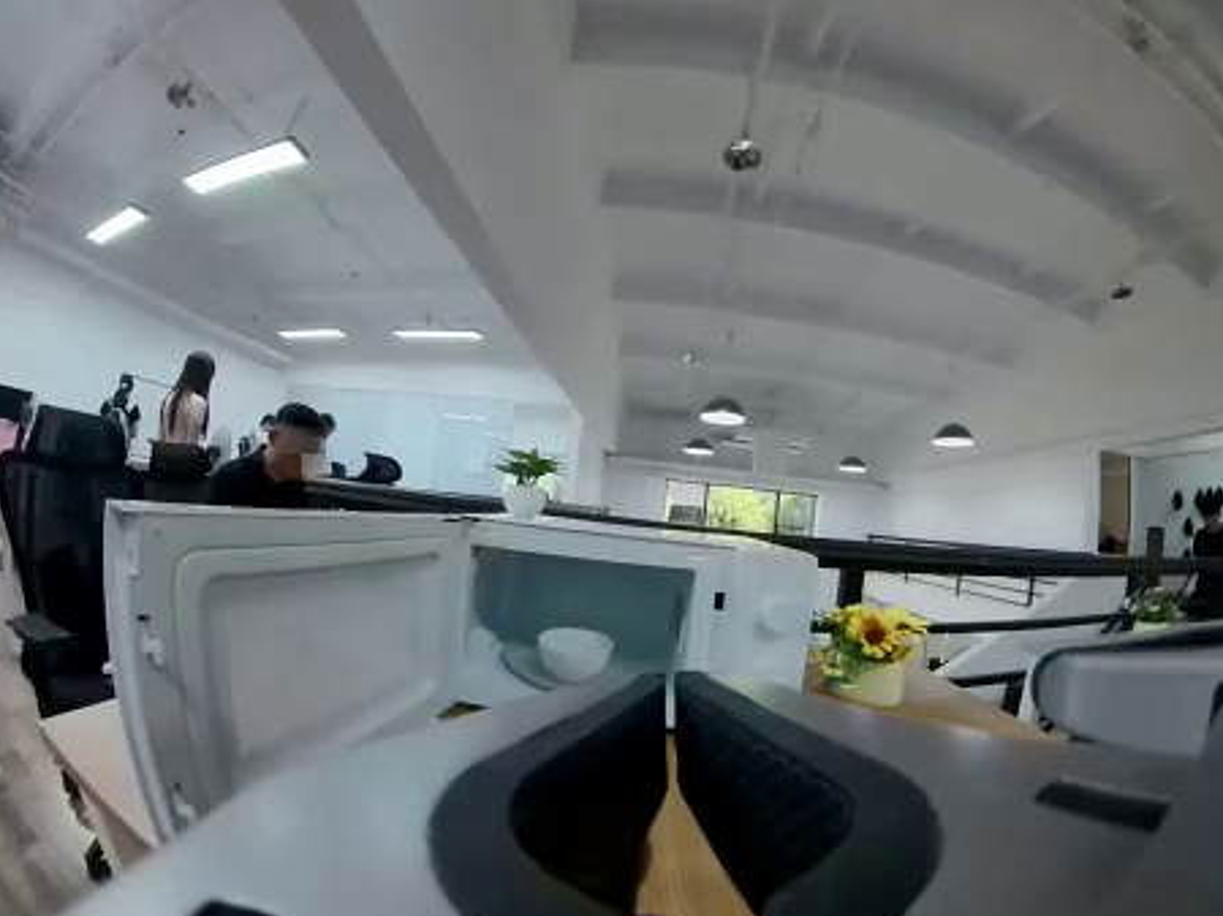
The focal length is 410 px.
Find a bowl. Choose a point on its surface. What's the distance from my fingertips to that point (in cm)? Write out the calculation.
Where the fingertips would meet: at (696, 667), depth ≈ 11.0 cm
Bowl: at (574, 653), depth ≈ 50.4 cm
Forward = object depth - fingertip depth = 50.4 - 11.0 = 39.4 cm
Right of the fingertips ≈ -12.9 cm
Down from the fingertips ≈ 17.5 cm
Distance = sqrt(forward^2 + right^2 + down^2) = sqrt(39.4^2 + (-12.9)^2 + 17.5^2) = 45.0 cm
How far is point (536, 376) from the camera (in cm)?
494.4
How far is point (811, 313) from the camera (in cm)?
428.0
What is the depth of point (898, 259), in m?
3.30
